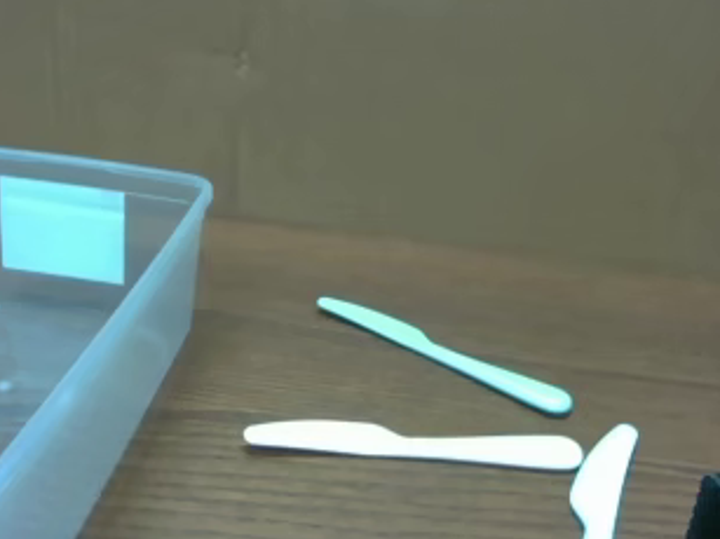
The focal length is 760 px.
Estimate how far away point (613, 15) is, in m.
0.554
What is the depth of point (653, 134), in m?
0.588
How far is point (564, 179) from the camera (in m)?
0.609
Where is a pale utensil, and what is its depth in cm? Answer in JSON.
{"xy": [313, 434], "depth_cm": 39.8}
